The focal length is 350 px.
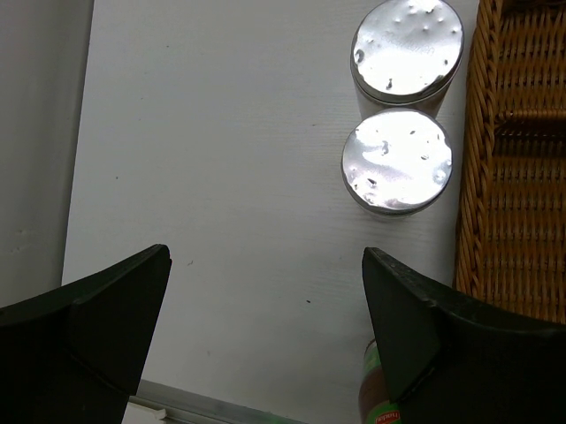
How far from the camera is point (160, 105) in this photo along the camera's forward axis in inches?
15.95

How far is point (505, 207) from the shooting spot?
11.49 inches

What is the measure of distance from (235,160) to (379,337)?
28.1 centimetres

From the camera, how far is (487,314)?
7.6cm

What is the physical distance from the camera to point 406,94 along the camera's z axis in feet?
0.605

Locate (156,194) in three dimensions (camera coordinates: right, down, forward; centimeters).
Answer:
(-13.8, -2.4, 40.0)

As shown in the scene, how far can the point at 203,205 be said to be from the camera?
1.251ft

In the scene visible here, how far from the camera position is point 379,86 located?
0.189 meters

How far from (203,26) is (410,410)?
42.0 centimetres

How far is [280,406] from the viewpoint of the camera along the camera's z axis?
1.134 ft

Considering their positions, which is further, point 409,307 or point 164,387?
point 164,387

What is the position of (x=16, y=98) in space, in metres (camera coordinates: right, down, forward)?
(-0.315, -0.142, 0.416)

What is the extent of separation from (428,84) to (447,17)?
0.036 metres

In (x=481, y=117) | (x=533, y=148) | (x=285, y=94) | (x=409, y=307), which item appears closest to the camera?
(x=409, y=307)

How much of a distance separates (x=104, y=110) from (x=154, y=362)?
1.017 feet

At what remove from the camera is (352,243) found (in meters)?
0.333

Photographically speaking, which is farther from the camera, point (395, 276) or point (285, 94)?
point (285, 94)

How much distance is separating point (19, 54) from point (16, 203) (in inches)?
7.14

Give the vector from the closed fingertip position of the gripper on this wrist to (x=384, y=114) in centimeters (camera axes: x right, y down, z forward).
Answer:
(6.4, -7.1, 3.7)

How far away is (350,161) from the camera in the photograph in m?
0.189

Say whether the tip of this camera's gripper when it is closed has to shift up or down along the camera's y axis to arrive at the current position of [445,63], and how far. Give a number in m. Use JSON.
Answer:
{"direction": "up", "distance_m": 0.096}

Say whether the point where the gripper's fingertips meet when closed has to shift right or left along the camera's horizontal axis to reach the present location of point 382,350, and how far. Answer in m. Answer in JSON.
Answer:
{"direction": "right", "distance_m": 0.042}

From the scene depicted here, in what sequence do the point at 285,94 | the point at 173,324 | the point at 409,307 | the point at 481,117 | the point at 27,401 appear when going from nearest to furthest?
the point at 27,401
the point at 409,307
the point at 481,117
the point at 285,94
the point at 173,324

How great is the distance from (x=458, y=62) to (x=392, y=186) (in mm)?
73

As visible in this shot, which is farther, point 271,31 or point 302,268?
point 271,31

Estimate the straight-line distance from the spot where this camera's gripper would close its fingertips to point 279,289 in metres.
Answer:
0.211

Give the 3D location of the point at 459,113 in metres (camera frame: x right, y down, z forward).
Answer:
(0.165, -0.092, 0.310)
